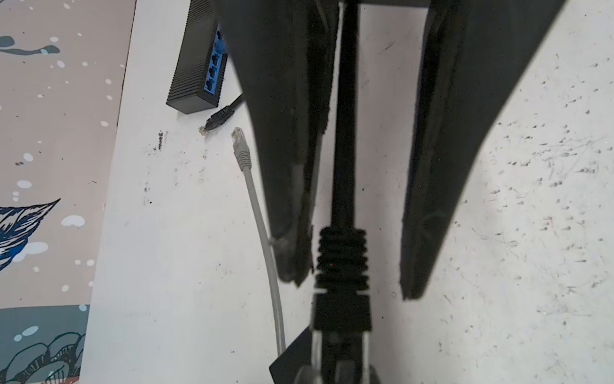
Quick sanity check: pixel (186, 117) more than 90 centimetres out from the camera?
nope

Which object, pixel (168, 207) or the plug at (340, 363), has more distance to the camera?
pixel (168, 207)

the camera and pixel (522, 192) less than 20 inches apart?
yep

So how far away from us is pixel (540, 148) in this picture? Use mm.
178 millimetres

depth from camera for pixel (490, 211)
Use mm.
188 millimetres

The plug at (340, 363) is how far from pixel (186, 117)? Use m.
0.422 metres

